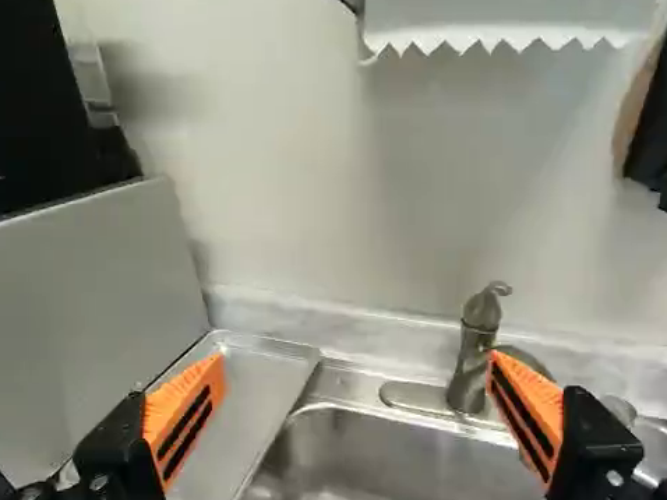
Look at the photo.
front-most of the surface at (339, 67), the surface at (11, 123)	surface at (11, 123)
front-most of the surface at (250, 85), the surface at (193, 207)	surface at (250, 85)
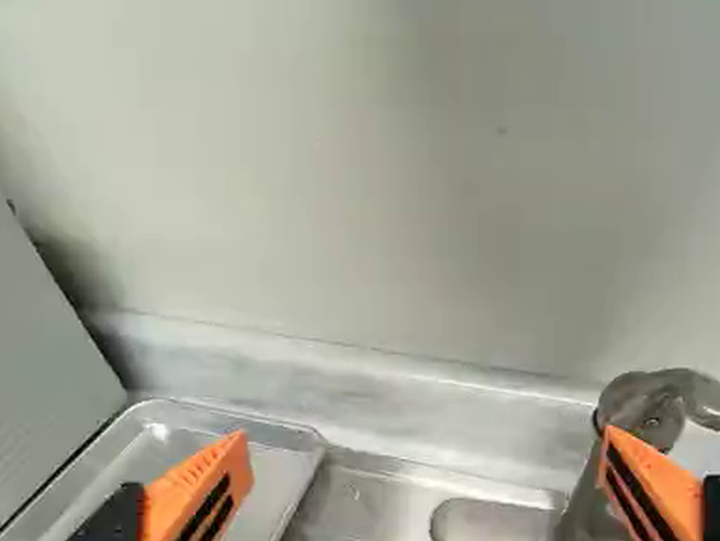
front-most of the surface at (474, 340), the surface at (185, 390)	surface at (474, 340)
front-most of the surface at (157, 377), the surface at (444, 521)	surface at (444, 521)
